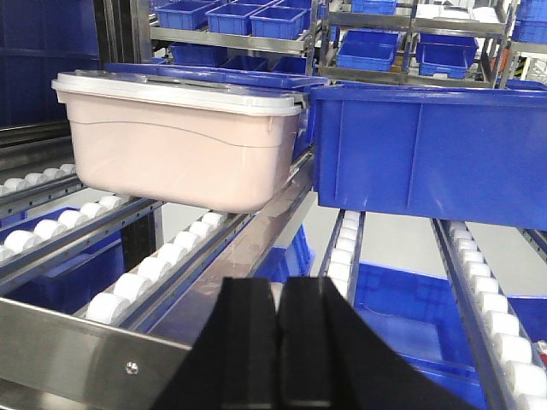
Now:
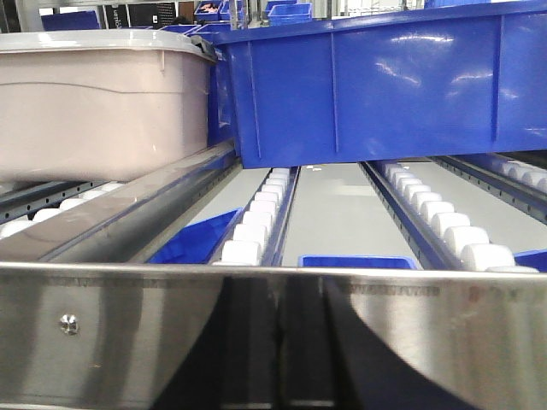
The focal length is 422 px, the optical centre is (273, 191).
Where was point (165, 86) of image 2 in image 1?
[268, 142]
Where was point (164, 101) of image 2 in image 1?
[266, 153]
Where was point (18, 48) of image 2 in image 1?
[155, 100]
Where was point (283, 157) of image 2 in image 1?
[357, 203]
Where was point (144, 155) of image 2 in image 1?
[241, 195]
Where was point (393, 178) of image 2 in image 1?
[458, 242]
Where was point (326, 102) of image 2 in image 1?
[405, 162]
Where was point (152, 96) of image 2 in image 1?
[256, 149]
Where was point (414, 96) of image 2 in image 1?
[491, 168]
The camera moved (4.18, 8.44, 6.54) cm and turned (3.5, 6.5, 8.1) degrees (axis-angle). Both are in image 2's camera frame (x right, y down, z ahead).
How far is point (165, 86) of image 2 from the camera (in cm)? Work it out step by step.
In image 1: (268, 142)
Lens distortion: small
Corrected for the turn = (268, 142) rotated by (-3.5, -6.5, -8.1) degrees = (215, 172)
Parallax in y = 172 − 86 = 86 px
Pixels from centre = 172 − 191 = -19 px
Depth = (focal length × move down − pixels from centre × move ahead) / parallax = (422 × 8.44 − (-19) × 6.54) / 86 = (3561.68 − (-124.26)) / 86 = 3685.94 / 86 = 42.9 cm
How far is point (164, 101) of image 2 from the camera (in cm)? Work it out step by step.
In image 1: (266, 153)
Lens distortion: small
Corrected for the turn = (266, 153) rotated by (-3.5, -6.5, -8.1) degrees = (215, 183)
Parallax in y = 183 − 101 = 82 px
Pixels from centre = 183 − 191 = -8 px
Depth = (focal length × move down − pixels from centre × move ahead) / parallax = (422 × 8.44 − (-8) × 6.54) / 82 = (3561.68 − (-52.32)) / 82 = 3614 / 82 = 44.1 cm
